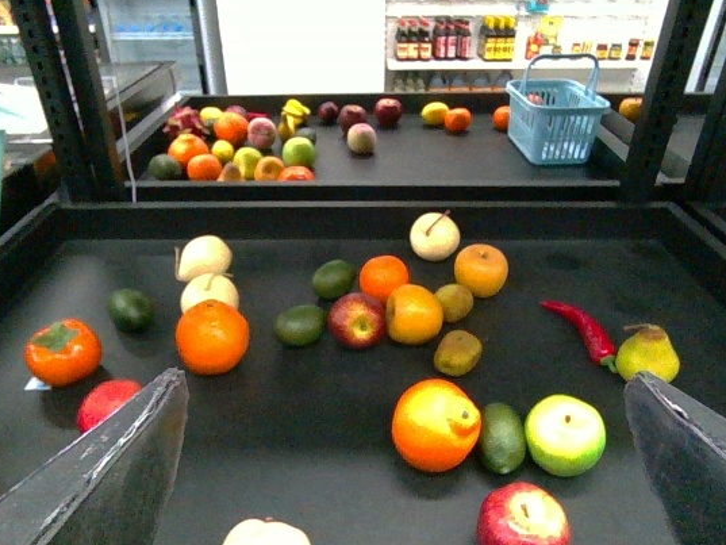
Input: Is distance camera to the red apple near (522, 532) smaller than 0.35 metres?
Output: no
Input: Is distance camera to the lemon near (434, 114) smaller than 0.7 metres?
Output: no
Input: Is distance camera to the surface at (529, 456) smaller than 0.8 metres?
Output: yes
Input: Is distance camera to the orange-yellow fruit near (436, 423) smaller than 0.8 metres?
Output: yes
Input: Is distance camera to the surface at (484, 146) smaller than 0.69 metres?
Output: no
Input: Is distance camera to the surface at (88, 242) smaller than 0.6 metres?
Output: no
